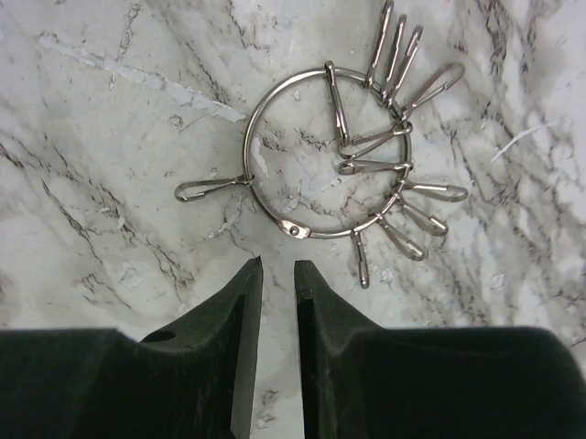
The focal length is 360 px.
The point at column 343, row 101 or the point at column 352, row 296, farther from camera? Answer in a sentence. -> The point at column 352, row 296 is farther.
The point at column 290, row 319 or the point at column 407, row 49, farther from camera? Answer in a sentence. -> The point at column 290, row 319 is farther.
How far away does the point at column 72, row 248 sit from the point where this was shot? Answer in a sentence. -> The depth is 18.0 cm.
Tell me the distance from the camera to the point at column 211, row 35. Tell me briefly. -> Close to 16.1 cm.
Compute the depth of the point at column 44, row 141 in camera coordinates. Tell me briefly. -> Maybe 16.6 cm.
Length of the straight line joining the point at column 72, row 248 and the point at column 44, row 141? Tell me briefly. -> approx 5.3 cm
